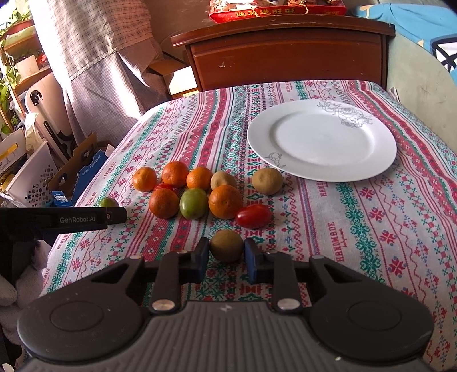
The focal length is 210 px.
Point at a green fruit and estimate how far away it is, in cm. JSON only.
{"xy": [194, 199], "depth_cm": 20.1}
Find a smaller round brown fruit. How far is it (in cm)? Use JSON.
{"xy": [226, 244], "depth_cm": 15.5}
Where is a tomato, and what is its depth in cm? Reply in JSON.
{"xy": [254, 216], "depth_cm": 17.9}
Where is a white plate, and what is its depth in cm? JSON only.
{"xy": [319, 140], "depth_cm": 25.5}
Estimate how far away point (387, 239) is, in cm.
13.9
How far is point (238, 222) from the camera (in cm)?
18.6
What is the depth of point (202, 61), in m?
0.416
